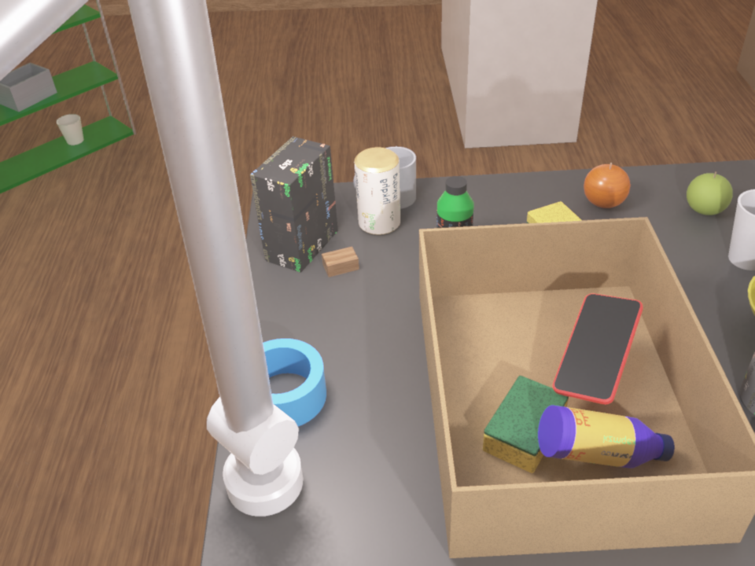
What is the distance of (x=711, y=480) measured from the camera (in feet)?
2.39

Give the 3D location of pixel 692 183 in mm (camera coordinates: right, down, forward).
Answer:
(486, -153, 1205)

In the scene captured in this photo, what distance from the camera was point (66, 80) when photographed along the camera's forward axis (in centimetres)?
257.3

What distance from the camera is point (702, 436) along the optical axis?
0.87 meters

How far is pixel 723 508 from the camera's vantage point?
76.1 cm

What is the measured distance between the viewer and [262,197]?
109.1 cm

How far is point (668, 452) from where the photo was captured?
2.815 feet

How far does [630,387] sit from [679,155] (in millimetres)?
1756

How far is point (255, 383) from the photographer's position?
2.434 feet

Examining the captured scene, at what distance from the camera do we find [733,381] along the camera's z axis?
38.04 inches

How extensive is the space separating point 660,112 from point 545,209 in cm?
173.5

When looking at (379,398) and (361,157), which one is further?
(361,157)

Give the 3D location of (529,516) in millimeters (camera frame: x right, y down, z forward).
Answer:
(148, 226, 758)

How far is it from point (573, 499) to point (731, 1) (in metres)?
3.29

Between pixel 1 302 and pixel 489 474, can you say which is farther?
pixel 1 302

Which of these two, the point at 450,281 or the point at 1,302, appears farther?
the point at 1,302

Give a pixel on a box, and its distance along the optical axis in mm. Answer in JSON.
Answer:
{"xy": [296, 203], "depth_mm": 1081}

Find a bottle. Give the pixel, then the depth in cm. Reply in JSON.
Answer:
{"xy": [600, 438], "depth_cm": 82.3}

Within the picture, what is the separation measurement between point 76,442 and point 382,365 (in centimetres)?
102.1
